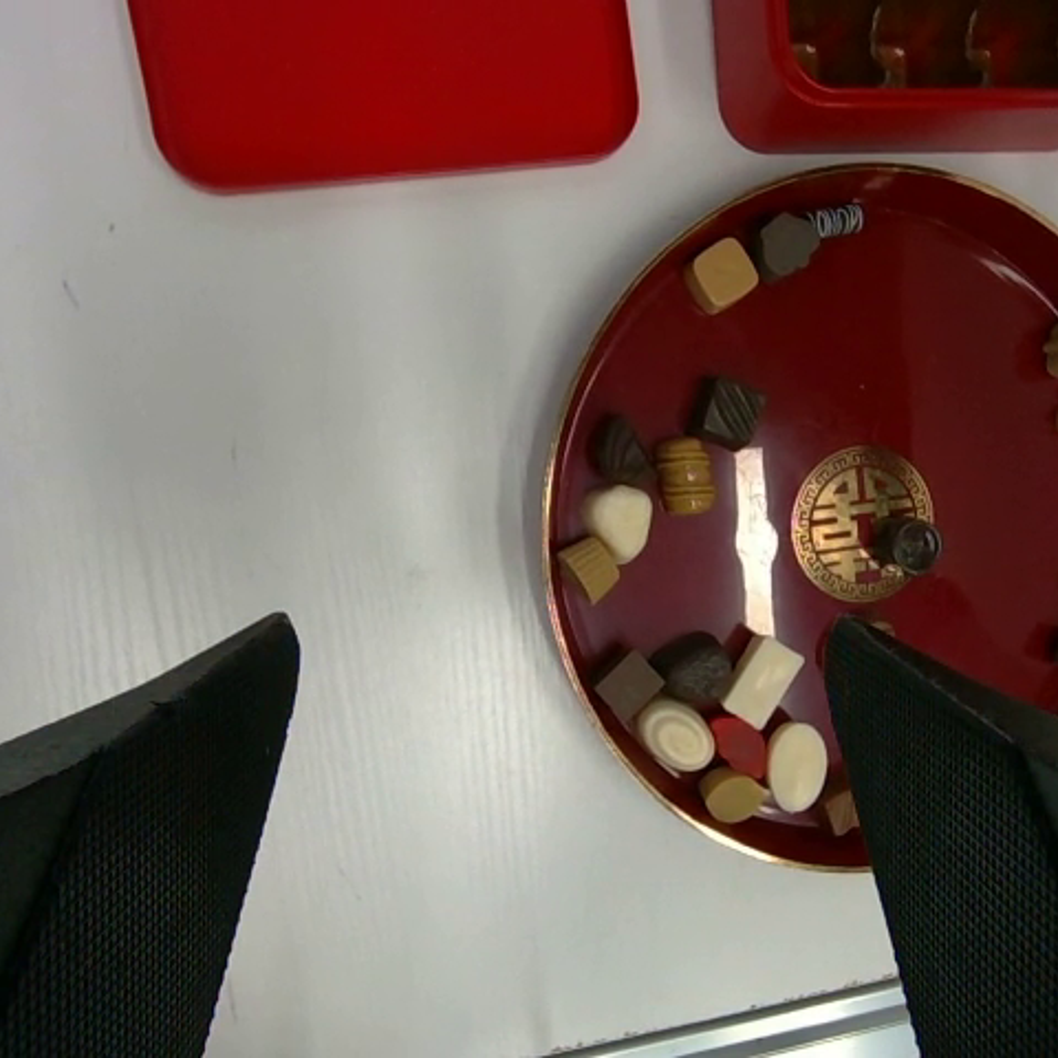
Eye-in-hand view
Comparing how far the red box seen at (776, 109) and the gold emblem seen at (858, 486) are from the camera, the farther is the gold emblem.
